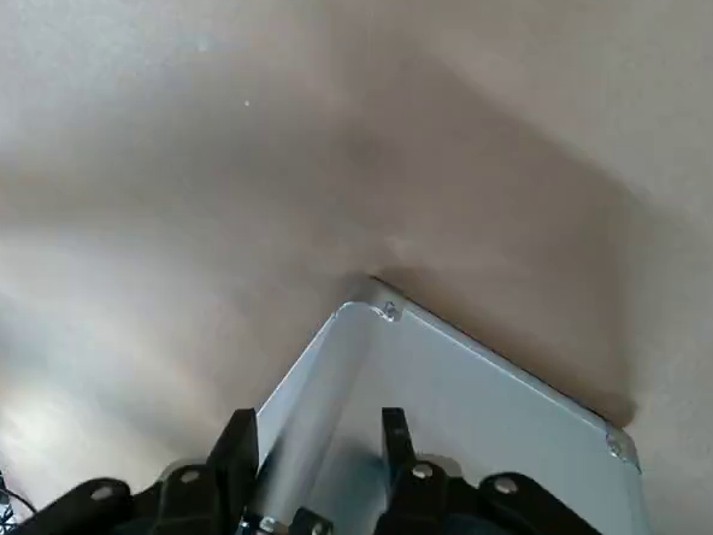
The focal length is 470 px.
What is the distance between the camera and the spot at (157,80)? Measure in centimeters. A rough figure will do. About 19 centimeters.
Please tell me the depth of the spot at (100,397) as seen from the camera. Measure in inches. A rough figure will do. About 16 inches.
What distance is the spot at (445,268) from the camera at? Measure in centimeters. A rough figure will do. About 21 centimeters.
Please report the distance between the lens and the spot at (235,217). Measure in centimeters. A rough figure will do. About 23 centimeters.
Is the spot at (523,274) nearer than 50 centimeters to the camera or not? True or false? True.
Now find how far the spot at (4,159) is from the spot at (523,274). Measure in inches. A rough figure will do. About 11 inches.
